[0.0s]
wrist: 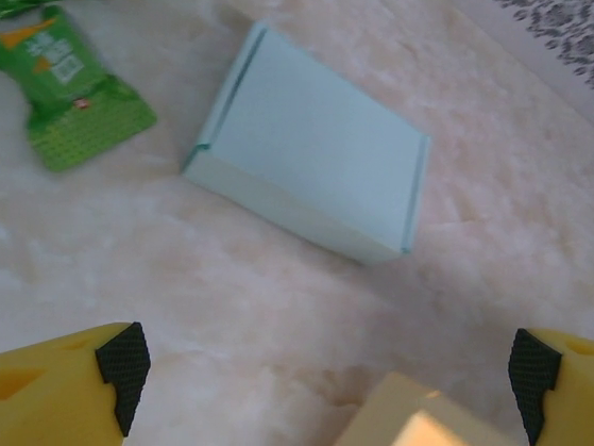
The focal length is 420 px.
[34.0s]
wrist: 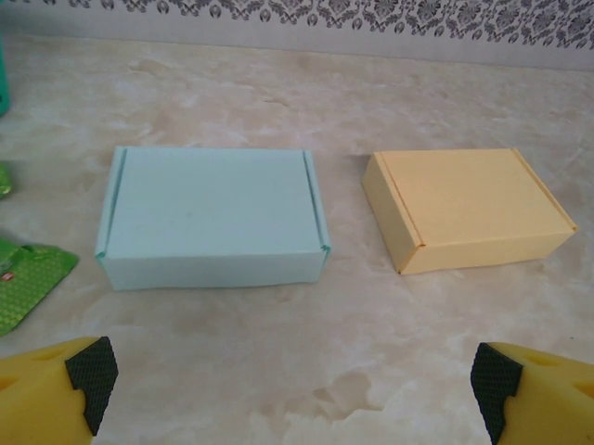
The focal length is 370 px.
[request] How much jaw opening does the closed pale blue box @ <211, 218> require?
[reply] About 4.3 inches
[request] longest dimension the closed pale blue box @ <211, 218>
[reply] About 6.0 inches
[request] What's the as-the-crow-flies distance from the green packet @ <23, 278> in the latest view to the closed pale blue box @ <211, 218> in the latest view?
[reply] About 5.2 inches
